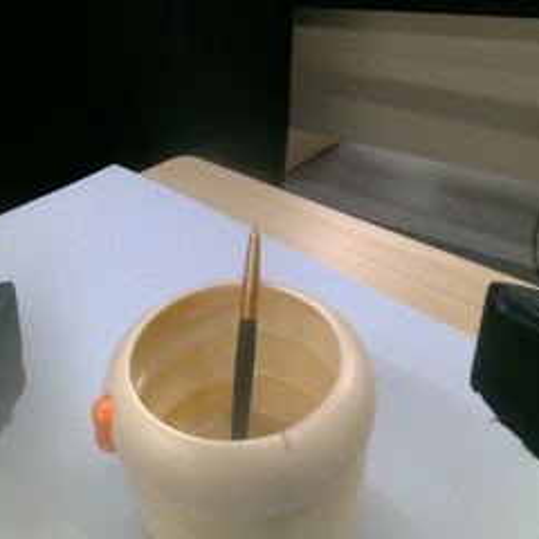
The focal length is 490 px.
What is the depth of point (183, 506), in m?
0.16
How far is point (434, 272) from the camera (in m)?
0.38
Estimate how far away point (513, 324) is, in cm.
8.0
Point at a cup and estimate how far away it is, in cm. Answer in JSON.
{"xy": [268, 486], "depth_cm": 14.5}
